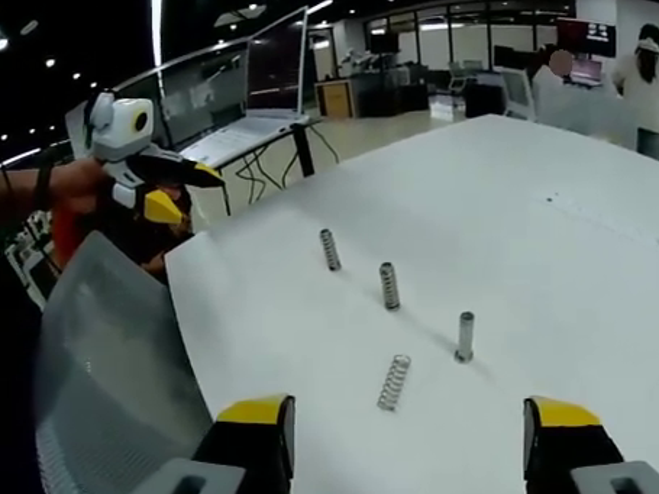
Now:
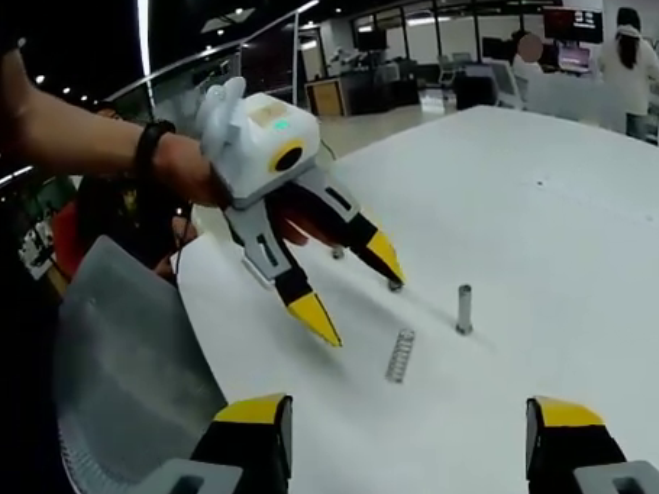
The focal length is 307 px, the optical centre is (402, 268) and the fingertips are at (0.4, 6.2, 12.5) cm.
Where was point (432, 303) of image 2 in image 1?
[431, 327]
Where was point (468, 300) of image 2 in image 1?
[470, 328]
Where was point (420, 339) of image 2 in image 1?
[416, 365]
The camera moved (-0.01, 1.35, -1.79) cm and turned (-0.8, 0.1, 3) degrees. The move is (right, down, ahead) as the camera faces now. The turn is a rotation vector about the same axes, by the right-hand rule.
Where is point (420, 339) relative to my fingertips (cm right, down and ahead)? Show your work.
Match in image 1: (416, 365)
Lens distortion: too large to triangulate
Depth ≈ 29.9 cm
Right of the camera ≈ 1.8 cm
Down from the camera ≈ 7.1 cm
Offset = (right, down, depth) − fingertips = (1.8, 7.1, 29.9) − (0.4, 6.2, 12.5) = (1.4, 0.9, 17.4) cm
Between the fingers? no
